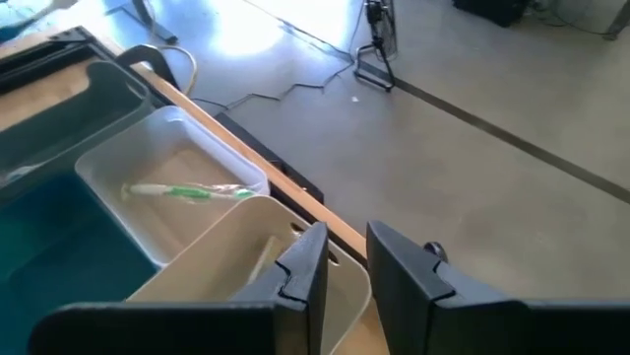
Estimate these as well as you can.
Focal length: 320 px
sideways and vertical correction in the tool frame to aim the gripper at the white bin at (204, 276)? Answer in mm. 118 millimeters left, then 131 millimeters down
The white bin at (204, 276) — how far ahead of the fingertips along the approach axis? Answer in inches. 5.6 inches
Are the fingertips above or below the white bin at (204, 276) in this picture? above
